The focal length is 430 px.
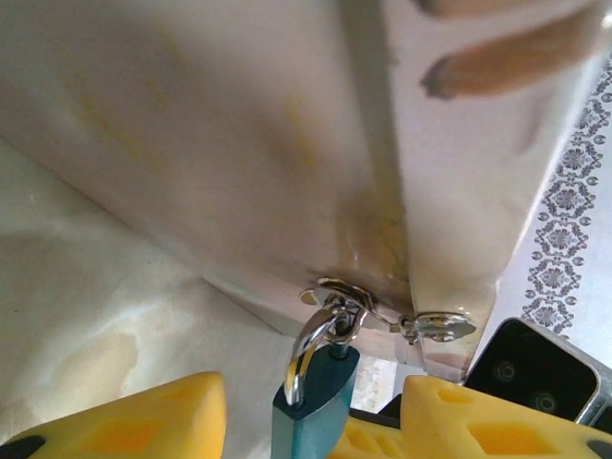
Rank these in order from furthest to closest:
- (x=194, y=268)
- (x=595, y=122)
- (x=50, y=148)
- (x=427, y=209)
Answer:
1. (x=595, y=122)
2. (x=194, y=268)
3. (x=50, y=148)
4. (x=427, y=209)

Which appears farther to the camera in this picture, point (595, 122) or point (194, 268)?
point (595, 122)

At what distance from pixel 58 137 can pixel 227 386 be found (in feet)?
0.398

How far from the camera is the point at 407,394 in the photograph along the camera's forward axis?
0.088 meters

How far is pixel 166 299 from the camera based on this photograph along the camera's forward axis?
12.4 cm

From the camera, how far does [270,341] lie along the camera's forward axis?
19.6 centimetres

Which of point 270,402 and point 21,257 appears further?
point 270,402

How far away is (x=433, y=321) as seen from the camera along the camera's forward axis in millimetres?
87

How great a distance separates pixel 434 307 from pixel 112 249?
7.5cm

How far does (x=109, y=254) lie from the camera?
0.102 metres

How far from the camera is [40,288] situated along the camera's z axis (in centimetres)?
8.6

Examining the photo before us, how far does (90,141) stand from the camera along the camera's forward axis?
69 millimetres

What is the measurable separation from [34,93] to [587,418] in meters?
0.180

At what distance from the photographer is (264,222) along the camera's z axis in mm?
75

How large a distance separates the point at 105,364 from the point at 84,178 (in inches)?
1.92

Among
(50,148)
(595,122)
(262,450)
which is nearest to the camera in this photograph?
(50,148)

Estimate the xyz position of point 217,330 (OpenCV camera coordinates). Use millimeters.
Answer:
(-31, 36, 152)

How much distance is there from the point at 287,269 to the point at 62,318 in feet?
0.163

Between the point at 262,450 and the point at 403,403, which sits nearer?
the point at 403,403

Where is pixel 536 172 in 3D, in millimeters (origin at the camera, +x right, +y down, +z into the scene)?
(23, -6, 42)

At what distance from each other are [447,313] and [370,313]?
0.063ft

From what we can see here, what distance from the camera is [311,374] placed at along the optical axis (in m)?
0.101

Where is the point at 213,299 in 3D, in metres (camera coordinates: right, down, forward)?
(-0.032, 0.024, 0.147)
